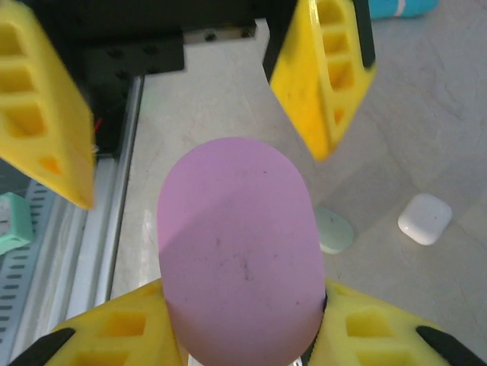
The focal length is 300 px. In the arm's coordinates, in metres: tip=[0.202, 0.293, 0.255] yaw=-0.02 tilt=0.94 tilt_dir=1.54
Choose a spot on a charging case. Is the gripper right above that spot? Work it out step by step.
Charging case: at (237, 251)
Going straight down, the gripper lands at: (244, 297)
Offset right in the image ≈ -0.002 m
Offset up in the image ≈ 0.007 m
Image right, in the arm's axes = (cos(yaw), sin(yaw)) = (cos(-0.02), sin(-0.02)) = (1.000, -0.020)
Image up, in the arm's axes = (-sin(yaw), cos(yaw)) = (0.020, 1.000)
Move = offset right × image right + offset up × image up = -0.002 × (1.000, -0.020) + 0.007 × (0.020, 1.000) = (-0.002, 0.007) m
Target = tip + move = (0.202, 0.293) + (-0.002, 0.007) = (0.200, 0.300) m
Distance to move = √((-0.002)² + 0.007²) = 0.007 m
Lined up (within 0.02 m)? 0.007 < 0.02, so yes
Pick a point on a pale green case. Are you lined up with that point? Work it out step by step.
Pale green case: at (332, 231)
Going straight down, the gripper lands at: (244, 297)
Offset right in the image ≈ 0.100 m
Offset up in the image ≈ 0.095 m
Image right, in the arm's axes = (cos(yaw), sin(yaw)) = (cos(-0.02), sin(-0.02)) = (1.000, -0.020)
Image up, in the arm's axes = (-sin(yaw), cos(yaw)) = (0.020, 1.000)
Move = offset right × image right + offset up × image up = 0.100 × (1.000, -0.020) + 0.095 × (0.020, 1.000) = (0.102, 0.093) m
Target = tip + move = (0.202, 0.293) + (0.102, 0.093) = (0.304, 0.386) m
Distance to move = √(0.102² + 0.093²) = 0.138 m
Lined up (within 0.02 m)? 0.138 ≥ 0.02, so no
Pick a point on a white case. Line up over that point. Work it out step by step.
White case: at (425, 217)
Going straight down, the gripper lands at: (244, 297)
Offset right in the image ≈ 0.208 m
Offset up in the image ≈ 0.110 m
Image right, in the arm's axes = (cos(yaw), sin(yaw)) = (cos(-0.02), sin(-0.02)) = (1.000, -0.020)
Image up, in the arm's axes = (-sin(yaw), cos(yaw)) = (0.020, 1.000)
Move = offset right × image right + offset up × image up = 0.208 × (1.000, -0.020) + 0.110 × (0.020, 1.000) = (0.210, 0.106) m
Target = tip + move = (0.202, 0.293) + (0.210, 0.106) = (0.412, 0.399) m
Distance to move = √(0.210² + 0.106²) = 0.235 m
Lined up before moving (within 0.02 m)? 0.235 ≥ 0.02, so no
